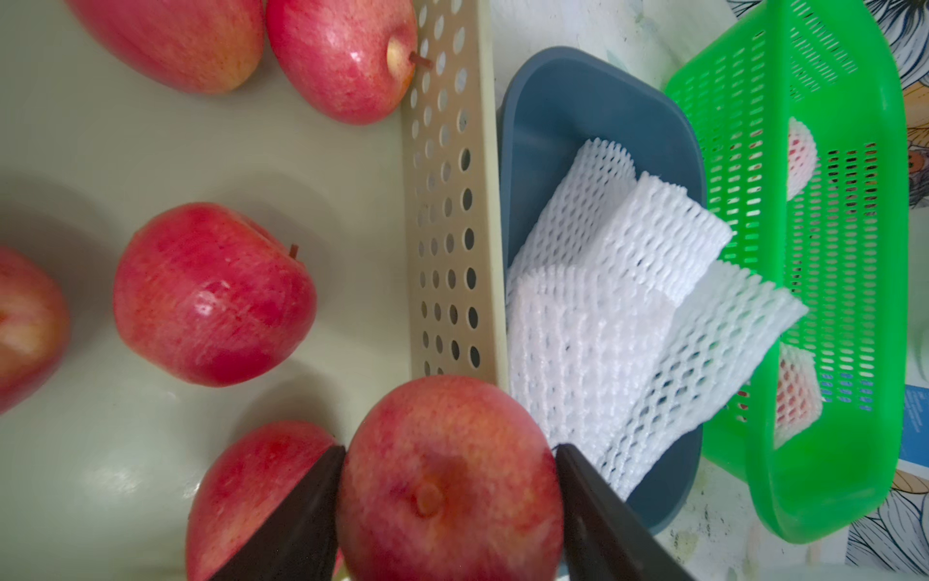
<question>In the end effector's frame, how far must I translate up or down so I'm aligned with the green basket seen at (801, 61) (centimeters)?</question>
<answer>Move the gripper 12.2 cm up.</answer>
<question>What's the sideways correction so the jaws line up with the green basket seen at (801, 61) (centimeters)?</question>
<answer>32.1 cm to the right.</answer>
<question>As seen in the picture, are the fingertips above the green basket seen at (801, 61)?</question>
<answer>No.</answer>
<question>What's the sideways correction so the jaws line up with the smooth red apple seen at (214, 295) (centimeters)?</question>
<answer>7.6 cm to the left.</answer>
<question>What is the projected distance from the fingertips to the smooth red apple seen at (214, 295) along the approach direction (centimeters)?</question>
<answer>I'd say 2.8 cm.</answer>
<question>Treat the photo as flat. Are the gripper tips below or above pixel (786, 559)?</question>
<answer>The gripper tips appear above pixel (786, 559) in the photo.</answer>
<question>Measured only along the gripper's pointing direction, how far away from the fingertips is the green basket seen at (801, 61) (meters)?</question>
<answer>Close to 0.291 m.</answer>
